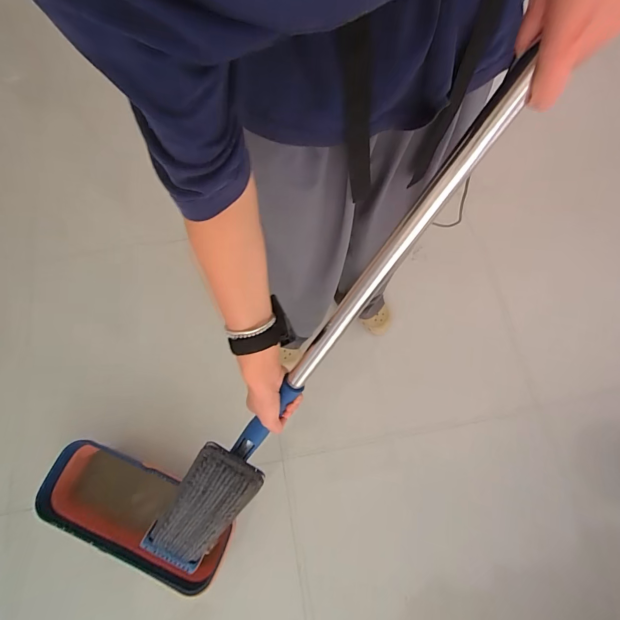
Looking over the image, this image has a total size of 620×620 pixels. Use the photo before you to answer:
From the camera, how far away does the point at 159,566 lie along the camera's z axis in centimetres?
85.5

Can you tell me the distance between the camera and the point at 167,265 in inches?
76.56

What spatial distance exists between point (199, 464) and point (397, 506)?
807mm

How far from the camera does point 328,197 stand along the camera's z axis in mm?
613

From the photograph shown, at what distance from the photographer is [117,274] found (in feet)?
5.558

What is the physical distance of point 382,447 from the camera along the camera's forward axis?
46.11 inches

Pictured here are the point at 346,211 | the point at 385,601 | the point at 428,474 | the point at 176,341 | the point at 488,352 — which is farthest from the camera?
the point at 176,341

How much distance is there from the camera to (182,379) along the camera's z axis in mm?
1662

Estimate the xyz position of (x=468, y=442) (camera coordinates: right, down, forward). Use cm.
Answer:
(53.4, 44.6, 119.5)

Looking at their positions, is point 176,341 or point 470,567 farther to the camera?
point 176,341

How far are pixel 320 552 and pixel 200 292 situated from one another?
4.539ft

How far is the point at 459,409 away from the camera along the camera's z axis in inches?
48.39

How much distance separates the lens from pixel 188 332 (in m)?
1.813

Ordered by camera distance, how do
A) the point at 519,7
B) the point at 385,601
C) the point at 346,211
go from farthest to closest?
the point at 385,601 > the point at 346,211 > the point at 519,7

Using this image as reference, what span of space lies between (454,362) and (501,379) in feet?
0.577

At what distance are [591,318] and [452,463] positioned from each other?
122.2cm

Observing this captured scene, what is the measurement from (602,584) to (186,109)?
60.15 inches

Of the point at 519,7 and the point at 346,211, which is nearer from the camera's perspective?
the point at 519,7

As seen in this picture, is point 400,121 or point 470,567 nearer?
point 400,121

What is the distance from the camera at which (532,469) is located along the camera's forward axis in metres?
1.191

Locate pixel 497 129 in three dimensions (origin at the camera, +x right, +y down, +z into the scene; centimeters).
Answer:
(15.0, -14.4, 28.4)

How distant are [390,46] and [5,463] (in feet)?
4.833

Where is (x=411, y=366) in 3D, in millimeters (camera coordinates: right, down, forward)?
(354, 197, 1232)
